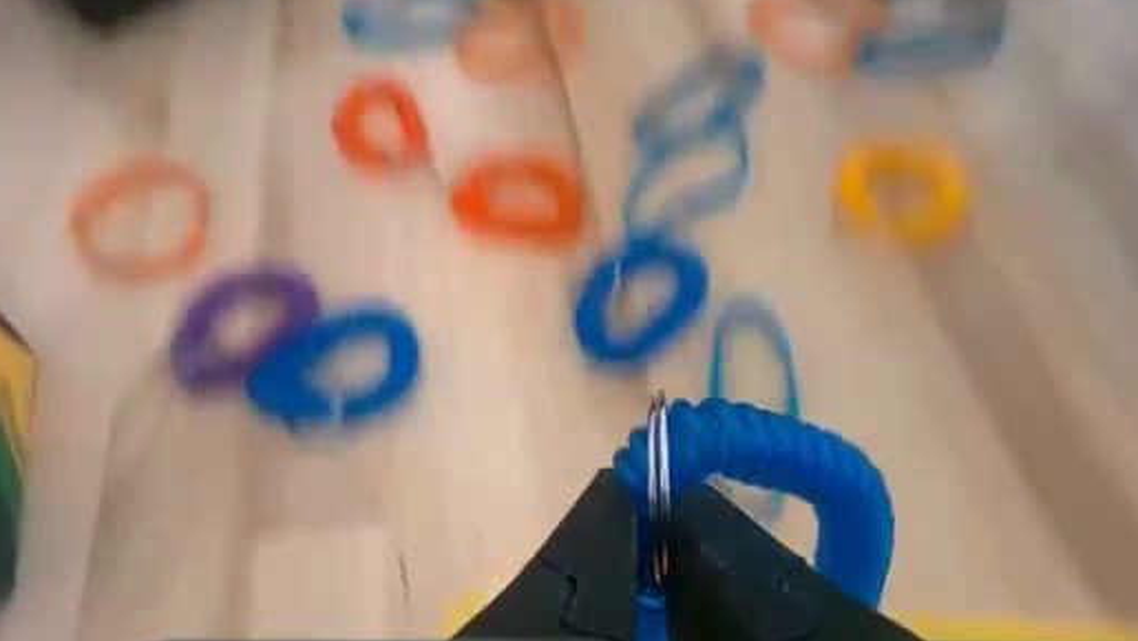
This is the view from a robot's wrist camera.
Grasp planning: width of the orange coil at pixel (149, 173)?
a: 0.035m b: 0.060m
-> b
